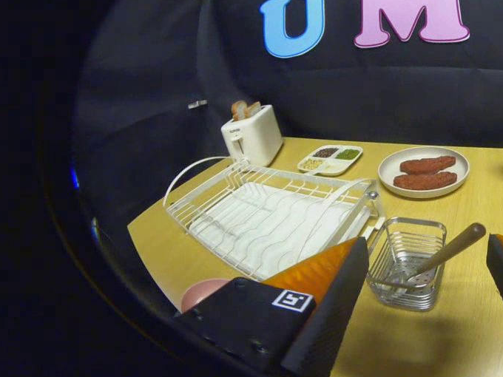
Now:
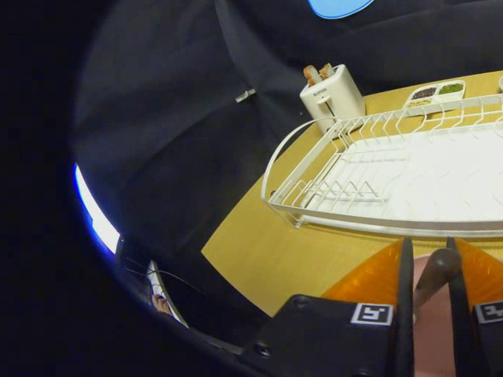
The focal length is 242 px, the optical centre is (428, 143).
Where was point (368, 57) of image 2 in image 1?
[299, 101]
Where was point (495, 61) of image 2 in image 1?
[409, 132]
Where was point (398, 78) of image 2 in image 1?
[319, 128]
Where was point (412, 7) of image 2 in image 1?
[344, 62]
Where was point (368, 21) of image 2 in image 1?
[304, 67]
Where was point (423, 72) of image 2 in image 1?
[341, 128]
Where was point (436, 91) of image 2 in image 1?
[335, 153]
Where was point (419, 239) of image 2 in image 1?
[238, 275]
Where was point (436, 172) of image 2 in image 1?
[276, 231]
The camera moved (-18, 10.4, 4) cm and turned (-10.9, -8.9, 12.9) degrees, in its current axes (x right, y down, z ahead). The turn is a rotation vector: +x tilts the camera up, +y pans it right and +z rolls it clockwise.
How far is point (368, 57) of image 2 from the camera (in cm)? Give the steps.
Match in image 1: (299, 101)
Lens distortion: too large to triangulate
Depth ≈ 72.5 cm
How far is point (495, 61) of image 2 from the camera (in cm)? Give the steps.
Match in image 1: (409, 132)
Lens distortion: too large to triangulate
Depth ≈ 67.8 cm
